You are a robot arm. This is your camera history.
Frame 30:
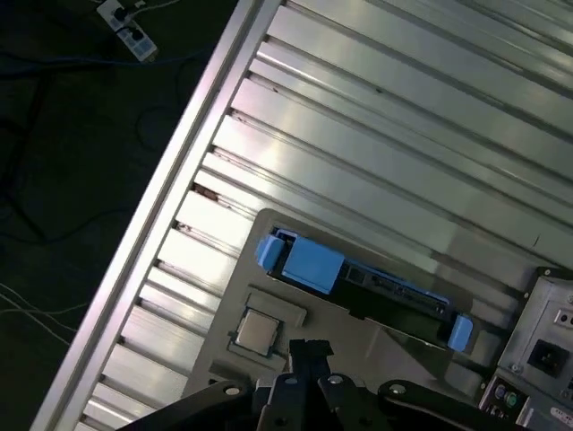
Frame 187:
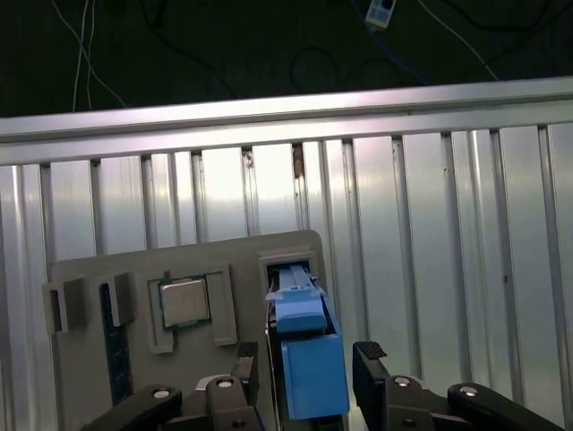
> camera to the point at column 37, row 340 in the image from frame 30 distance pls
approx. 115.4 centimetres
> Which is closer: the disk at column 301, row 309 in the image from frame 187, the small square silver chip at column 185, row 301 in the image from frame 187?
the disk
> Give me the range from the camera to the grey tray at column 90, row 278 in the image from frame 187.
approx. 26.7 centimetres
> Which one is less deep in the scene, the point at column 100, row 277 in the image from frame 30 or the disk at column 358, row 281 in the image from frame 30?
the disk at column 358, row 281 in the image from frame 30
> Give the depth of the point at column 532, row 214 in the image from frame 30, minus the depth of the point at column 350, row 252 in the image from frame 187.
6.0 centimetres
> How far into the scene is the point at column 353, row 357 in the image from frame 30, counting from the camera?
approx. 32.5 centimetres
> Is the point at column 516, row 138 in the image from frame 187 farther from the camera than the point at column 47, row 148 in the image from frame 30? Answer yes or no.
no
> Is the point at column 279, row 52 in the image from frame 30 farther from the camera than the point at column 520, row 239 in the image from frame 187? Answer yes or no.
yes
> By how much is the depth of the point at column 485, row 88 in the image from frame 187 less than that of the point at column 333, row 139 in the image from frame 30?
5.9 centimetres
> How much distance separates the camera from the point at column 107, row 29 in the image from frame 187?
approx. 111.6 centimetres
